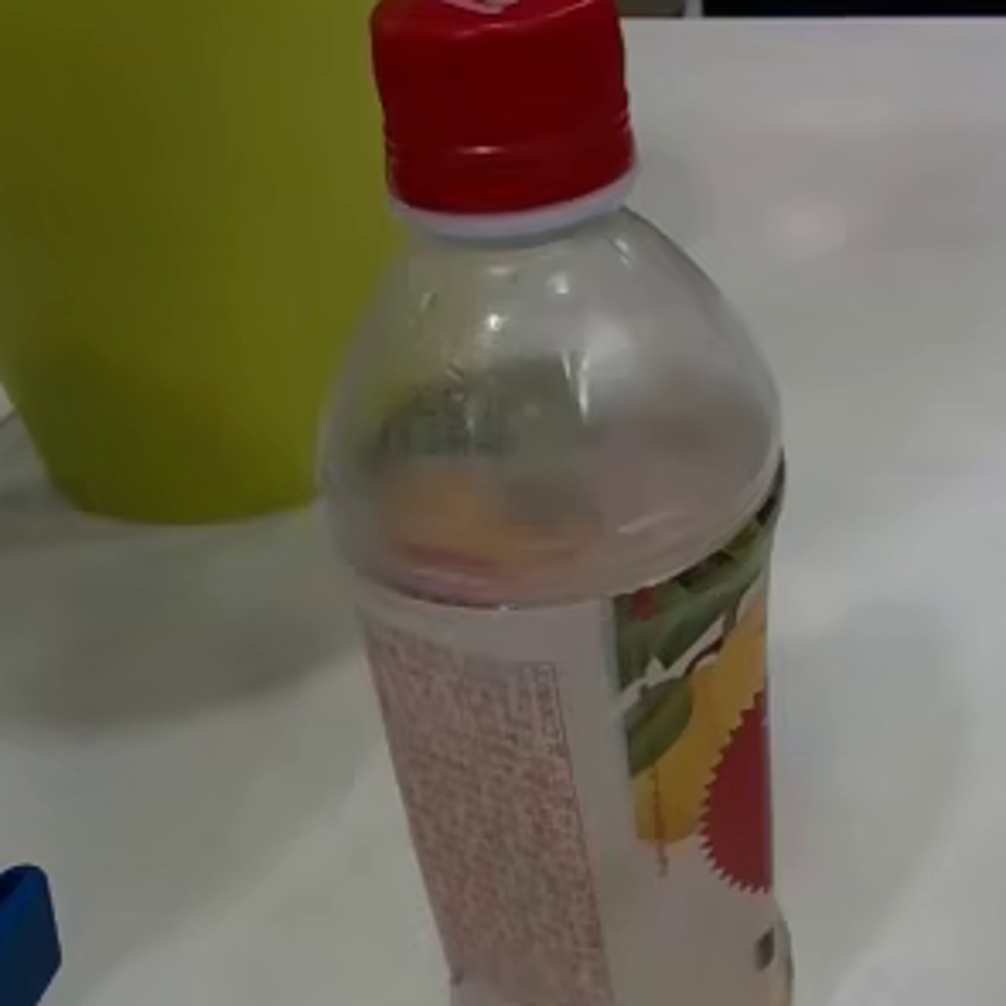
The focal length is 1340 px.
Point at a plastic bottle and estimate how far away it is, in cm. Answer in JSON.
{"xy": [574, 598], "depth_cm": 17.4}
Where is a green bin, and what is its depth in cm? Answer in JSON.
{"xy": [131, 86], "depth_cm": 35.5}
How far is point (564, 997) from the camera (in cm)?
22.6
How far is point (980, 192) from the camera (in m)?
0.599
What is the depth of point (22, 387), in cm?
43.7
